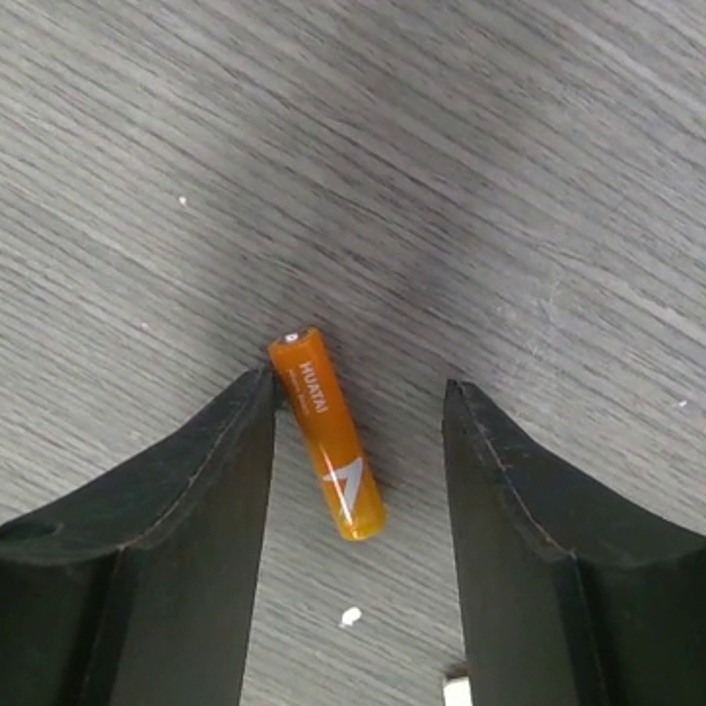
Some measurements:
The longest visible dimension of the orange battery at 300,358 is 4.3cm.
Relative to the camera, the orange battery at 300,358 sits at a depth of 14.3cm.
